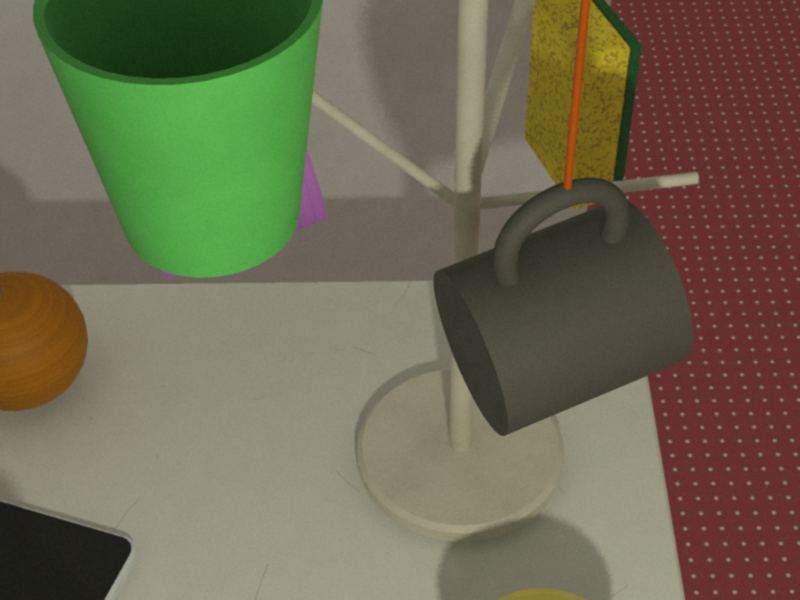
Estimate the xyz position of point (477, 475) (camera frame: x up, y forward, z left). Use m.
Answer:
(-0.097, 0.753, -0.043)

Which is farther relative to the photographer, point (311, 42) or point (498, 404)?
point (498, 404)

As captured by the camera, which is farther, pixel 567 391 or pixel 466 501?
pixel 466 501

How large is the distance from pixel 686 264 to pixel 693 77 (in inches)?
15.71

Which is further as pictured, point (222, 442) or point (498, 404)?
point (222, 442)

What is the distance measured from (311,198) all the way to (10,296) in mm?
187

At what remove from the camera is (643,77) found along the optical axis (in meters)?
2.030

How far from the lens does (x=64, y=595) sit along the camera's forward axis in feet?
2.331

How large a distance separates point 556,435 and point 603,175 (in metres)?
0.150

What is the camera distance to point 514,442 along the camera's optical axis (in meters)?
0.769

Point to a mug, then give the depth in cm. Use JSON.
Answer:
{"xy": [563, 307], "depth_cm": 53.5}

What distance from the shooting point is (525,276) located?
540 mm

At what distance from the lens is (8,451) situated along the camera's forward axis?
2.581 ft

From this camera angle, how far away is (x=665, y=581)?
0.721 m

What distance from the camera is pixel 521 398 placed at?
0.538m

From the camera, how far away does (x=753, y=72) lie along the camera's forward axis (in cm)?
203.4

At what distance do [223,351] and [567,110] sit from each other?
255 millimetres

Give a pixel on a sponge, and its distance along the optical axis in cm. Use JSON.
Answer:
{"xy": [598, 91], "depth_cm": 73.4}

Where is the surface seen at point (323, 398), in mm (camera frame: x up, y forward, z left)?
(-58, 811, 45)
